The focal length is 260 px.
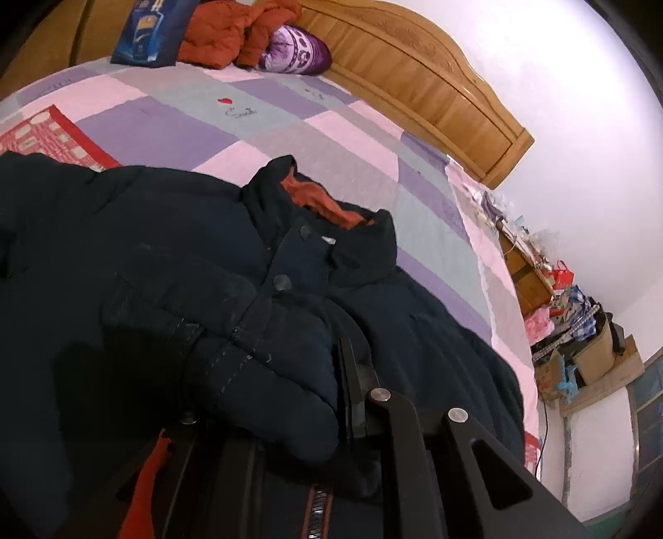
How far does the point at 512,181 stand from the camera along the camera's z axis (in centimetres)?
123.6

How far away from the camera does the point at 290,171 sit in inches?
11.32

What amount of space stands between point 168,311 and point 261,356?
1.59 inches

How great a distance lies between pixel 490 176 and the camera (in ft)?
4.150

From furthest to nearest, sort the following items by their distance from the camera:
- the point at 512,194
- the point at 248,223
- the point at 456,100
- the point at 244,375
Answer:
the point at 512,194, the point at 456,100, the point at 248,223, the point at 244,375

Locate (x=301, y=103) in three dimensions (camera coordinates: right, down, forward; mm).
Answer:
(-84, -580, 694)

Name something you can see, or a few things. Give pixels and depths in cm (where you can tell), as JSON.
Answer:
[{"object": "jacket", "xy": [165, 265]}, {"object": "padded sleeve cuff", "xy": [265, 381], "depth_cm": 7.4}, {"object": "wooden headboard", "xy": [414, 83], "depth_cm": 107.0}, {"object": "purple pillow", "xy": [298, 49]}, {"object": "cluttered shelf", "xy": [571, 314]}]

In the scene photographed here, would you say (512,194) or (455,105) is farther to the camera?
(512,194)

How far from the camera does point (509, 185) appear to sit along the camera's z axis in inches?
49.49

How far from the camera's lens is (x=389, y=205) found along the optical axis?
0.513m

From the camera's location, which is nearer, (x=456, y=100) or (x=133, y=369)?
(x=133, y=369)

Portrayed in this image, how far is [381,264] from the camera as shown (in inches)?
11.05

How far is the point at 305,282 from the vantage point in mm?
226

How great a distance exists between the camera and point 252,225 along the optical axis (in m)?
0.244

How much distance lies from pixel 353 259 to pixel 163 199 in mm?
211

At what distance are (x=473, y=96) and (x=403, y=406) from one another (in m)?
1.673

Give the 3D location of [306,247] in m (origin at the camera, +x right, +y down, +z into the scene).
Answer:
(-0.020, -0.031, 0.252)

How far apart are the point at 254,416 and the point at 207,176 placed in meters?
0.284
